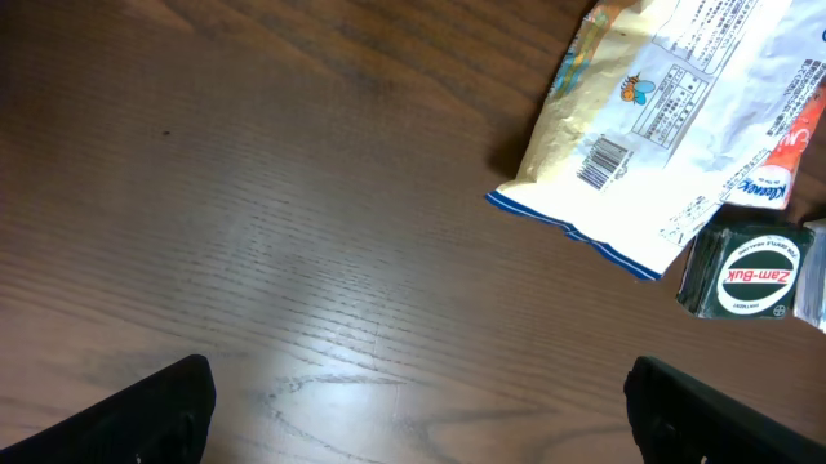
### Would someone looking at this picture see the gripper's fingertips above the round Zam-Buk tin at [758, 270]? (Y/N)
N

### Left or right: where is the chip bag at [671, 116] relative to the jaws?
right

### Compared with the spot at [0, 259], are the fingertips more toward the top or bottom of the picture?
bottom

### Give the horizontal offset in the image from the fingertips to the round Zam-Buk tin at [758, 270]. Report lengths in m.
0.215 metres to the right

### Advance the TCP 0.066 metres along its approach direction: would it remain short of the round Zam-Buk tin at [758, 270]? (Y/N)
Y

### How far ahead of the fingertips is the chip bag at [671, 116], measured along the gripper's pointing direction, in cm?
14.1 centimetres

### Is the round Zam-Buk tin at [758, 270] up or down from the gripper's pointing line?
down

